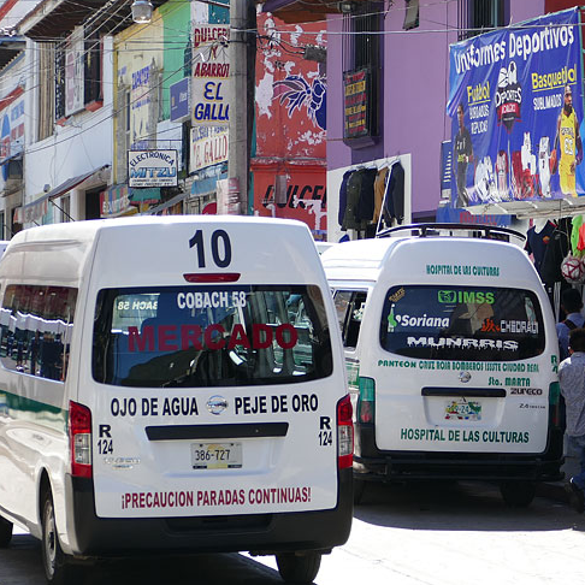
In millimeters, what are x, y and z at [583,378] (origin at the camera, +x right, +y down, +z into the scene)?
(2377, 704, 12279)

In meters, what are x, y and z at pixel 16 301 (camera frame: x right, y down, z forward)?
(-1.84, 0.06, 9.98)

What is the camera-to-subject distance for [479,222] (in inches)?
822

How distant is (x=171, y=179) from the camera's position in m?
33.2

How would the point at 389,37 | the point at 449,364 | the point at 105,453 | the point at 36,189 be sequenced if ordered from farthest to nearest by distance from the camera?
the point at 36,189 → the point at 389,37 → the point at 449,364 → the point at 105,453

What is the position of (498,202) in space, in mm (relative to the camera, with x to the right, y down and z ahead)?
(2474, -1075, 17947)

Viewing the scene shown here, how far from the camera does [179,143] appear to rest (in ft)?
111

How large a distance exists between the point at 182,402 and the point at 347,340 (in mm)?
4925

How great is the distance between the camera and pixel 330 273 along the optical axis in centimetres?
1392

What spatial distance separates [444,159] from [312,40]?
29.4 ft

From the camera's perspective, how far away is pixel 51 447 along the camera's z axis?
855cm

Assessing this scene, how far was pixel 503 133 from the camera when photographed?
17.9 m

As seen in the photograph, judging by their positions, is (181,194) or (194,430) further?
(181,194)

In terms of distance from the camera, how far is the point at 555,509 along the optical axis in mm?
13171

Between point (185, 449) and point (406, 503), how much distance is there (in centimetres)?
544

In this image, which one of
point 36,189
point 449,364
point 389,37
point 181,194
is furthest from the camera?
point 36,189

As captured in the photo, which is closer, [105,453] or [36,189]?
[105,453]

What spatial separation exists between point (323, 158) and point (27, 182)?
25164 mm

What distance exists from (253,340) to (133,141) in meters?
30.3

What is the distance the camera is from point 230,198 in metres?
21.0

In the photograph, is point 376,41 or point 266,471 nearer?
point 266,471

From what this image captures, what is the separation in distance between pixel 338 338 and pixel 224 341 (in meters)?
0.68

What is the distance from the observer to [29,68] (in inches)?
2062
